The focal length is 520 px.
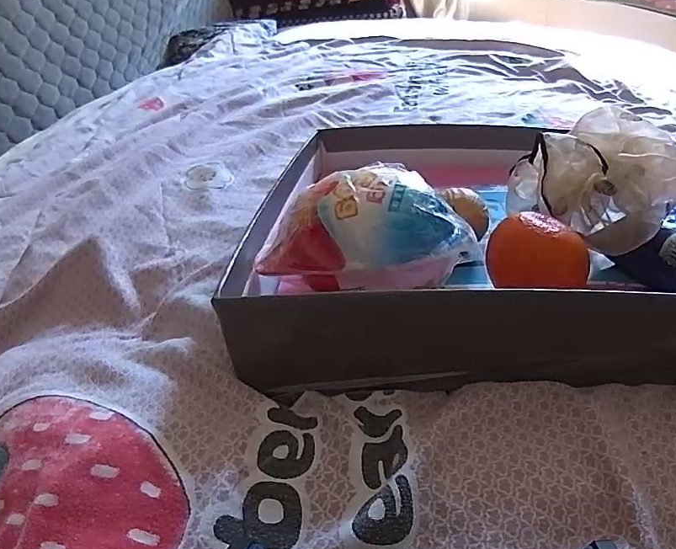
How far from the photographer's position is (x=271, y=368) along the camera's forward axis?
16.7 cm

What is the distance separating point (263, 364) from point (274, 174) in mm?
215

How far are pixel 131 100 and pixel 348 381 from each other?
0.63m

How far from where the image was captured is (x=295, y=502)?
12.8 centimetres

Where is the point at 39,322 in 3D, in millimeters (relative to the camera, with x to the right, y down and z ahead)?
(-155, 15, 239)

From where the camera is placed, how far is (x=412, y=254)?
6.73 inches

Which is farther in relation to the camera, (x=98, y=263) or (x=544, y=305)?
(x=98, y=263)

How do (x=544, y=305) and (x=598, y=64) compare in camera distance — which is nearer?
(x=544, y=305)

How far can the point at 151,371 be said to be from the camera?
0.589ft

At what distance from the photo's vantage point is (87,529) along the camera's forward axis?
120 millimetres

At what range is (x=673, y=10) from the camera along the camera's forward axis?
2.25m

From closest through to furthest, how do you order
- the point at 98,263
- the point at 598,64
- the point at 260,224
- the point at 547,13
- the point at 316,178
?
the point at 260,224 → the point at 98,263 → the point at 316,178 → the point at 598,64 → the point at 547,13

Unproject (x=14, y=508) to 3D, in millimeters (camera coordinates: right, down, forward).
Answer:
(-105, 62, 128)

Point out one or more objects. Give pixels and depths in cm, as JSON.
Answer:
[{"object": "strawberry bedsheet", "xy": [117, 356], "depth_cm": 19.1}]

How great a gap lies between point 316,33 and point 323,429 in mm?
1369

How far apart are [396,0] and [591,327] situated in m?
2.10

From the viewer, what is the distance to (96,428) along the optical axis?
147mm

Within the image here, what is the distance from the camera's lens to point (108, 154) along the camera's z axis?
45.4cm
